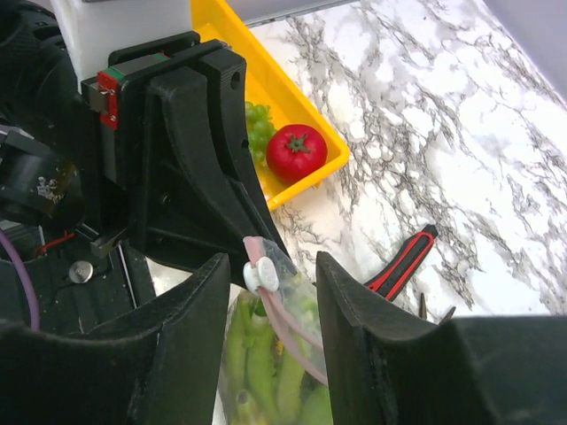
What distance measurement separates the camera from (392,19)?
61.9cm

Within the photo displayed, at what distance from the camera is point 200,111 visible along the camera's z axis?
5.26 inches

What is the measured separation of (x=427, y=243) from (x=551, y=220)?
0.206 meters

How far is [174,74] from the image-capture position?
0.411 ft

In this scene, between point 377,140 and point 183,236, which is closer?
point 183,236

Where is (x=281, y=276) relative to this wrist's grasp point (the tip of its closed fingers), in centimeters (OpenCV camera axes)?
(0.4, 0.9, 1.2)

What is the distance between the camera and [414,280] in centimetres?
46.5

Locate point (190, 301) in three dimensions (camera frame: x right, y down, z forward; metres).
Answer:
(-0.025, 0.023, 0.091)

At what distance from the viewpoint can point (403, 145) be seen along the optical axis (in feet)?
1.749

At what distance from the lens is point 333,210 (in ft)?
1.615

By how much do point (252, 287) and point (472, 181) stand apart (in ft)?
1.580

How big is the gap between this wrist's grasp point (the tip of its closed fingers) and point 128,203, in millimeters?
72

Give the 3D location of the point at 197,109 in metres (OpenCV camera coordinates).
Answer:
(-0.033, -0.040, 0.131)

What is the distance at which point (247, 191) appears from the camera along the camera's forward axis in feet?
0.550

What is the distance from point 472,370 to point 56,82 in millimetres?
178

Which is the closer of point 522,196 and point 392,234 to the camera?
point 392,234

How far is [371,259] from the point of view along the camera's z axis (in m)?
0.471

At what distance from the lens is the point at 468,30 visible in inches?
24.48

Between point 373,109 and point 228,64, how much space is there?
45.5 cm

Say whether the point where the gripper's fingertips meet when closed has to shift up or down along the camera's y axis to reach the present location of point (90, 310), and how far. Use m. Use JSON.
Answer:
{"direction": "down", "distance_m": 0.100}

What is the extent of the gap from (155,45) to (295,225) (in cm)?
36.4

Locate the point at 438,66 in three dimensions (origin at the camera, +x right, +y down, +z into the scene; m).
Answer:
(0.260, -0.252, 0.589)

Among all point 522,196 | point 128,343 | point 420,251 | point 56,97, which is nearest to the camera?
point 128,343

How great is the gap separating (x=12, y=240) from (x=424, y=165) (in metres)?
0.583

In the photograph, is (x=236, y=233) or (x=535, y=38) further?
(x=535, y=38)

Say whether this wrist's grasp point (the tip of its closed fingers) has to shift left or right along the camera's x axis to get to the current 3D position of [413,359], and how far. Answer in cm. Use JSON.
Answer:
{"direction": "right", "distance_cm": 2.1}

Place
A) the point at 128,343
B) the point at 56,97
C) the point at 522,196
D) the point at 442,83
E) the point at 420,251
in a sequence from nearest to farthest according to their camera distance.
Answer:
the point at 128,343
the point at 56,97
the point at 420,251
the point at 522,196
the point at 442,83
